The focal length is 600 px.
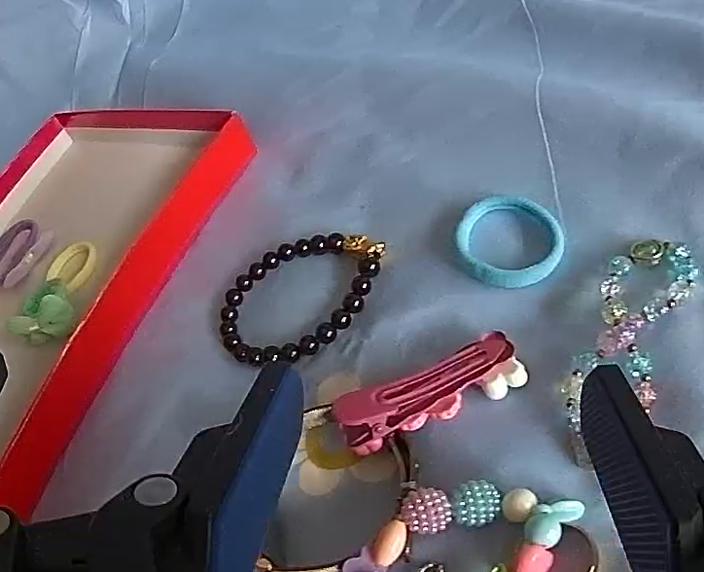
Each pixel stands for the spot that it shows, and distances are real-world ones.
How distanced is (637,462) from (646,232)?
0.124m

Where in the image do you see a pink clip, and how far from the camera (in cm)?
(424, 393), 17.7 cm

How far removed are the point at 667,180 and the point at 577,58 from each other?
0.271ft

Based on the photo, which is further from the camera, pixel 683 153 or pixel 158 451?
pixel 158 451

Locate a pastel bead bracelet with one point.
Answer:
(629, 330)

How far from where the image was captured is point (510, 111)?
234 mm

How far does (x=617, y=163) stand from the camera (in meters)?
0.198

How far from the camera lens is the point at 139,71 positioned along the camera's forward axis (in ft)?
1.449

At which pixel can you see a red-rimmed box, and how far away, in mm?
(153, 271), 275 mm

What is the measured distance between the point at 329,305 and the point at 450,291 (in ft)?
0.162

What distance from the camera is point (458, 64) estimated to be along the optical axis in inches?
10.39

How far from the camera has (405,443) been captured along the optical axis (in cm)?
17.8

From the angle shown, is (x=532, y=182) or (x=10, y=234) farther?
(x=10, y=234)

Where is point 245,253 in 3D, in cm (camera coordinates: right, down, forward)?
(-4.9, -1.4, 27.1)

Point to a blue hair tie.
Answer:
(510,245)

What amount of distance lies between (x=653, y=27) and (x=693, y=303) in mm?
135

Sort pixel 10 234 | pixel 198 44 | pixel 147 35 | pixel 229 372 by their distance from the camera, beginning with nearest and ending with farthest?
pixel 229 372 → pixel 10 234 → pixel 198 44 → pixel 147 35

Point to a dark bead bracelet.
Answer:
(302,296)

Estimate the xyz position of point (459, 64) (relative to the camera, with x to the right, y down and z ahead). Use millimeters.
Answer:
(49, -103, 263)

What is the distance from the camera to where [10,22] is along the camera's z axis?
1.749ft

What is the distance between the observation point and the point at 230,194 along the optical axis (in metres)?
0.303

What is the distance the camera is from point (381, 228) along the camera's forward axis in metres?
0.240
